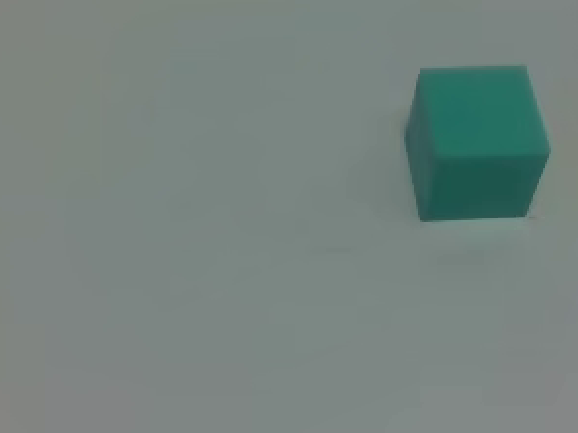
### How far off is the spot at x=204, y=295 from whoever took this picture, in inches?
16 in.

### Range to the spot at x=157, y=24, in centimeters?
48 cm.

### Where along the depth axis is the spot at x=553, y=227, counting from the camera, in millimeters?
429 mm.

